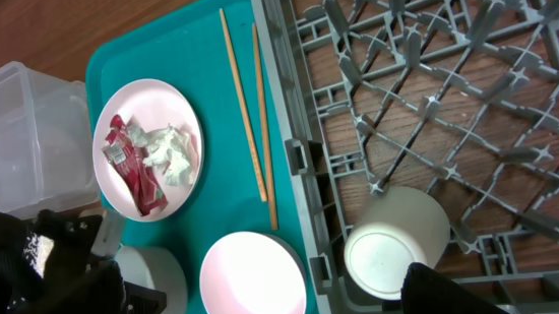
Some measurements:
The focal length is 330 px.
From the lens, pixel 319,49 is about 35.8 cm away.
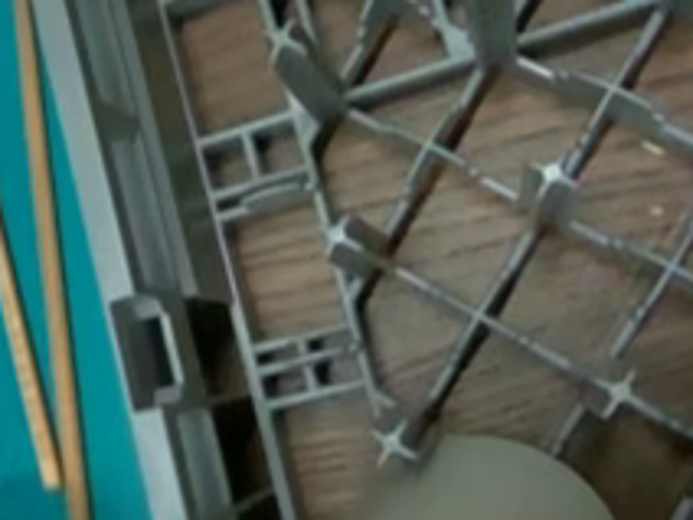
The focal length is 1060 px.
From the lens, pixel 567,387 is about 34.8 cm away.
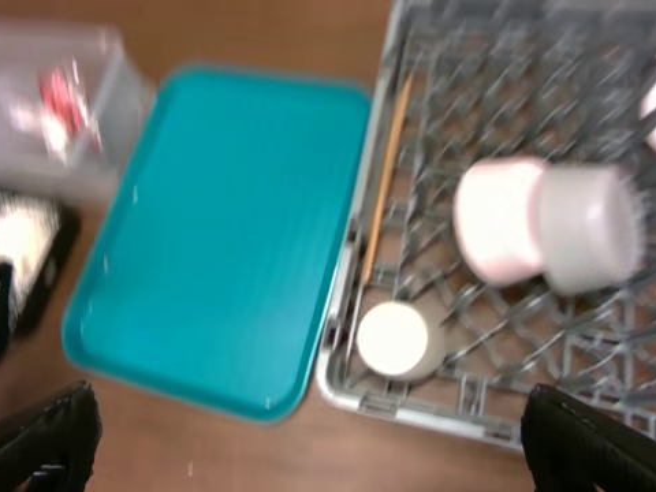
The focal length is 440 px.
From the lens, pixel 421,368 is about 36.7 cm away.
